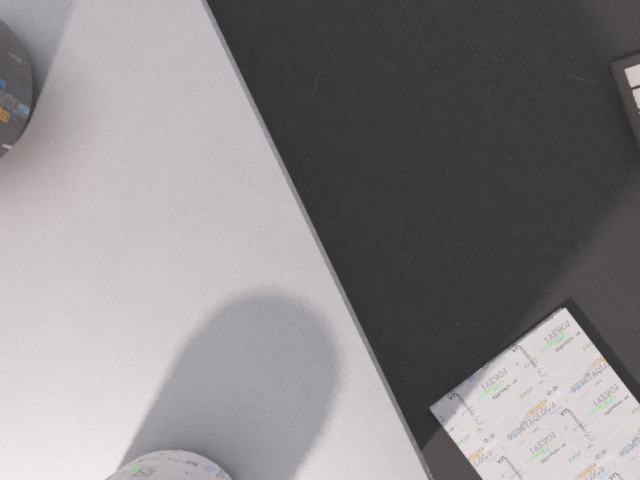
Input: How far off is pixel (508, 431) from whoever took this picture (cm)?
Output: 104.1 centimeters.
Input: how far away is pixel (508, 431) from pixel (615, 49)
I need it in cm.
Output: 33.8 centimeters.
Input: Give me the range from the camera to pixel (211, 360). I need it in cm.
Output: 59.2 centimeters.
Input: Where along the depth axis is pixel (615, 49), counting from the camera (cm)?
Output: 107.8 centimeters.
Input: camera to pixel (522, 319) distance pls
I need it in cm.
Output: 106.8 centimeters.
